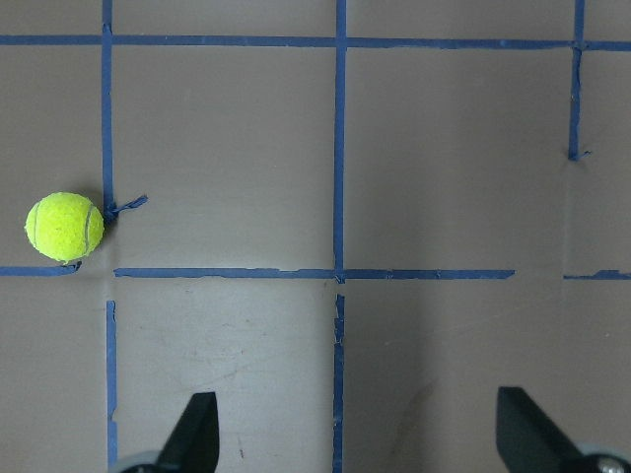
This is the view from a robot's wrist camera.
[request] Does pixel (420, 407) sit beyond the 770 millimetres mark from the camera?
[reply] No
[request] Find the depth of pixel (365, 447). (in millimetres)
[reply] 489
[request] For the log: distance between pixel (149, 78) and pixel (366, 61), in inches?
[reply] 8.8
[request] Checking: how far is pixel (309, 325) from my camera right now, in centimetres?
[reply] 48.1
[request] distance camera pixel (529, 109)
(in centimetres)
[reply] 47.1
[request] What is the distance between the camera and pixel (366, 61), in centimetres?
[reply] 46.7
